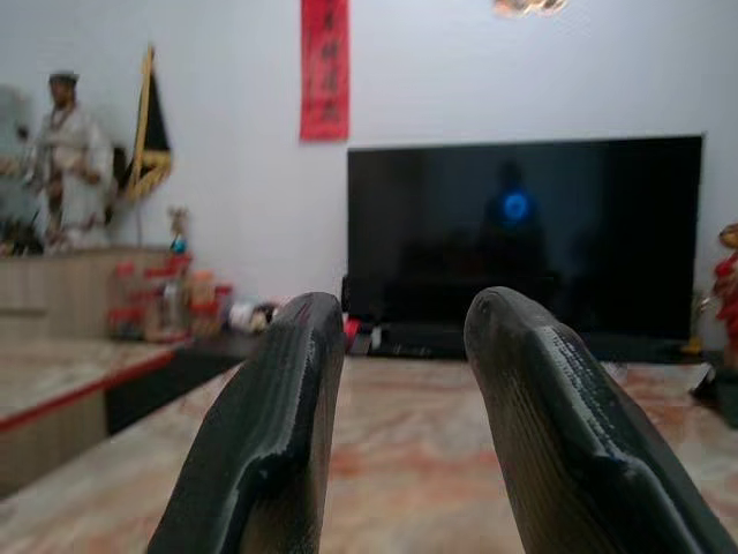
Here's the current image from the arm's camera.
Need depth of the spot at pixel <369, 465> from the camera. Give it in centimetres. No need to be exact. Just the number. 49
Need depth of the spot at pixel <439, 456> from the camera. Give it in centimetres. No need to be exact. Just the number. 51
Need depth of the spot at pixel <167, 461> from the camera. Give it in centimetres. No need to be exact. Just the number. 49
Need depth of the spot at pixel <630, 413> from the camera. Give it in centimetres. No need to be exact. Just the number. 6
Need depth of the spot at pixel <492, 336> from the camera. Give it in centimetres. No need to be exact. Just the number. 9
Need depth of the spot at pixel <151, 508> from the camera. Give it in centimetres. No need to be exact. Just the number. 40
How far from the camera would you say the spot at pixel <377, 504> is in centimetres? No need to be exact. Just the number. 42
Please estimate how far the spot at pixel <492, 336> lies from the spot at pixel <439, 456>. Give it in centimetres. No need to be exact. Just the number. 47
